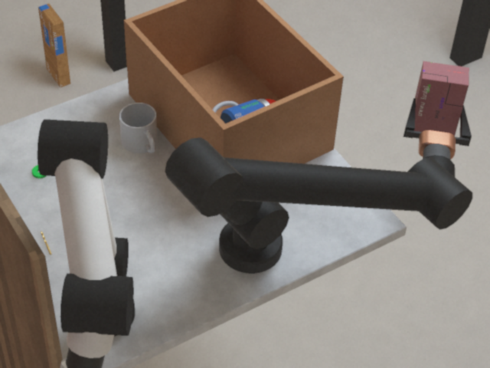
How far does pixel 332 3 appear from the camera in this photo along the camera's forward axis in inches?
160.27

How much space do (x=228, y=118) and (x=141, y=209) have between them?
26.8 cm

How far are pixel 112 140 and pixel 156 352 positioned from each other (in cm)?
56.3

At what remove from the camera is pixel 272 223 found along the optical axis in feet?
6.81

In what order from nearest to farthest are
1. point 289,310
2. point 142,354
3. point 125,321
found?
point 125,321, point 142,354, point 289,310

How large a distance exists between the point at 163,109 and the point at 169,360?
0.91m

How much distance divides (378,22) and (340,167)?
2086mm

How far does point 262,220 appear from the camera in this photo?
2044 millimetres

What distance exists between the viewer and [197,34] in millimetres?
2482

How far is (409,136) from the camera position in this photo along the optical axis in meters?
2.23

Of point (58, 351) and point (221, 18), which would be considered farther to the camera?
point (221, 18)

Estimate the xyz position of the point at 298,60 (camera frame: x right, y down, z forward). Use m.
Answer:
(0.117, -0.270, 2.348)

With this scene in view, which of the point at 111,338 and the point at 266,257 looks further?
the point at 266,257

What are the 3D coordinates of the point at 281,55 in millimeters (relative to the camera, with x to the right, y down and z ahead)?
(82, -289, 2403)

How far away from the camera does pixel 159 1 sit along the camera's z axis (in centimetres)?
404.5

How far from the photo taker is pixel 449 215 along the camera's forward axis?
6.855 feet

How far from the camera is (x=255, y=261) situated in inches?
83.85
